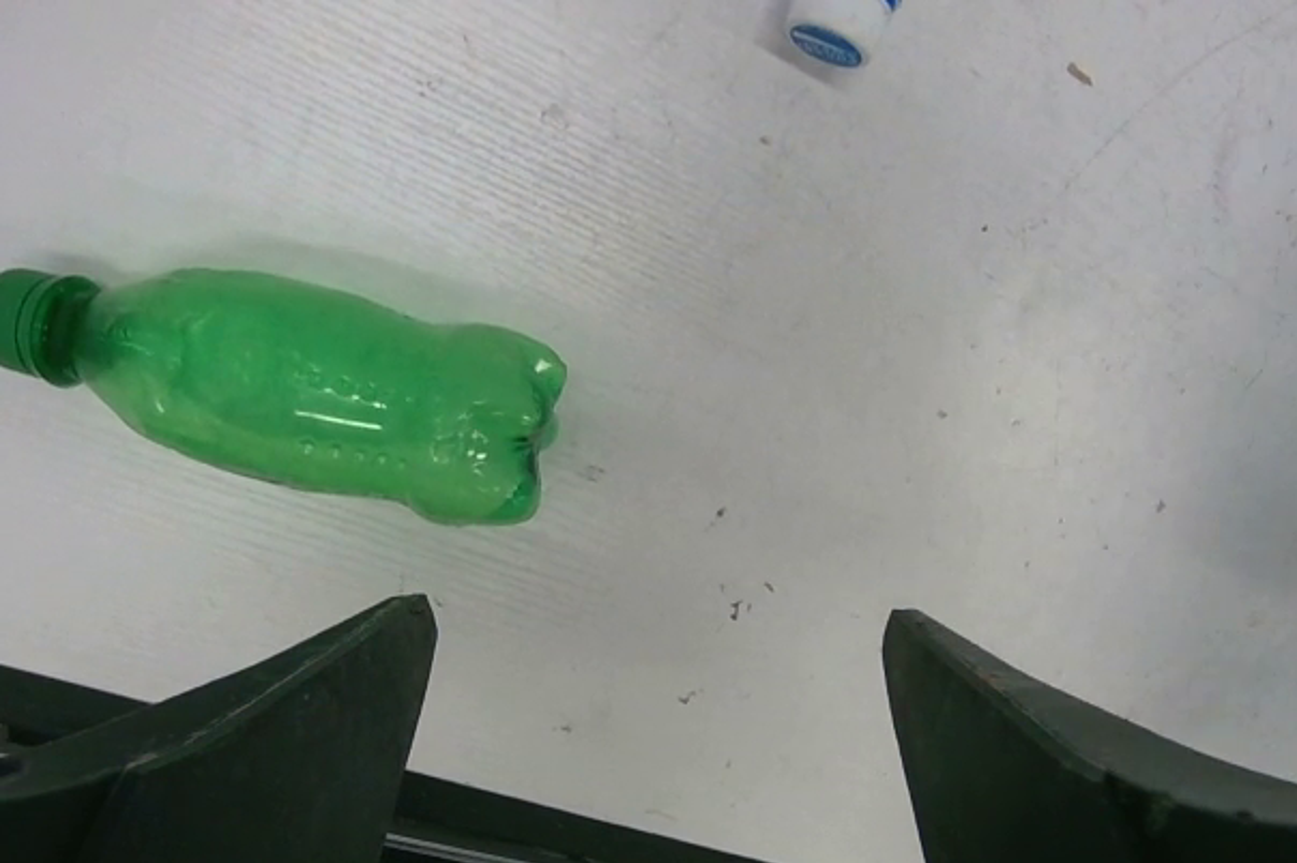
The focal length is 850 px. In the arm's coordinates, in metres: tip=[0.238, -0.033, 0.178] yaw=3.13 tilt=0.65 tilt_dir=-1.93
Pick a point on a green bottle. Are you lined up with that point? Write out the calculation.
Green bottle: at (323, 398)
Going straight down, the gripper lands at: (558, 446)
Offset right in the image ≈ -0.068 m
Offset up in the image ≈ 0.028 m
Image right, in the arm's axes = (cos(yaw), sin(yaw)) = (cos(3.13), sin(3.13)) = (-1.000, 0.012)
Image up, in the arm's axes = (-sin(yaw), cos(yaw)) = (-0.012, -1.000)
Move = offset right · image right + offset up · image up = -0.068 · (-1.000, 0.012) + 0.028 · (-0.012, -1.000) = (0.068, -0.029) m
New position = tip + move = (0.238, -0.033) + (0.068, -0.029) = (0.306, -0.062) m
Length of the move = √(0.068² + (-0.029)²) = 0.074 m
Lined up (within 0.02 m)? 0.074 ≥ 0.02, so no
